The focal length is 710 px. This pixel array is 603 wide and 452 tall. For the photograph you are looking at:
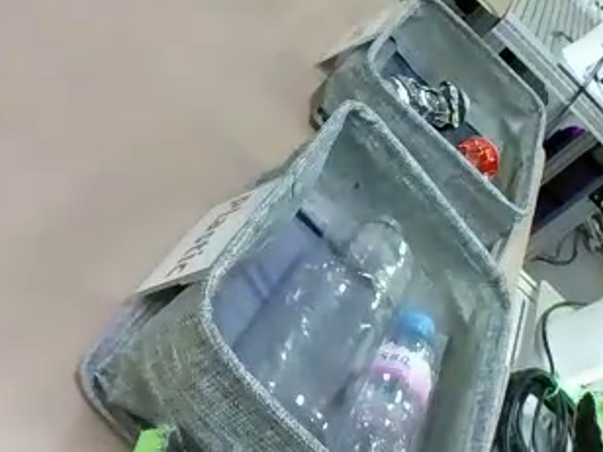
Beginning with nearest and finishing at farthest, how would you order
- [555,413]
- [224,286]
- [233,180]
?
[224,286], [233,180], [555,413]

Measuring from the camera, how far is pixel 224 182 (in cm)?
56.4

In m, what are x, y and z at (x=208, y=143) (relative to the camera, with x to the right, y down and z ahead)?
(-0.077, -0.067, 0.578)

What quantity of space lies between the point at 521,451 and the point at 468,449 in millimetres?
384

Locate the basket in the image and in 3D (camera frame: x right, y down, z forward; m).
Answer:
(502, 114), at (0.255, -0.144, 0.877)

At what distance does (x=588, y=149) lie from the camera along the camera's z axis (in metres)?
2.186

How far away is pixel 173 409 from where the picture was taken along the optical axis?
1.162ft

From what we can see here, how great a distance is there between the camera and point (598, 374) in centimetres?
87.2

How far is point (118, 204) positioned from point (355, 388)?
21.8cm

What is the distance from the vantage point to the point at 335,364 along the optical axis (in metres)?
0.520

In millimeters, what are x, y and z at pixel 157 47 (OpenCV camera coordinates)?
(-128, -157, 606)

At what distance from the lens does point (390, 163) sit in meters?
0.556

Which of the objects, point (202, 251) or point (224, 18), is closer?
point (202, 251)

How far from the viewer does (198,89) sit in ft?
1.996

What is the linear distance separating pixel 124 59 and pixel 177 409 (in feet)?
1.093

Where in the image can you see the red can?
(478, 153)

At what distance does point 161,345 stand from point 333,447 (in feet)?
0.583

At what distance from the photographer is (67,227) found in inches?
17.84

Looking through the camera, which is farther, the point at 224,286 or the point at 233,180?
the point at 233,180
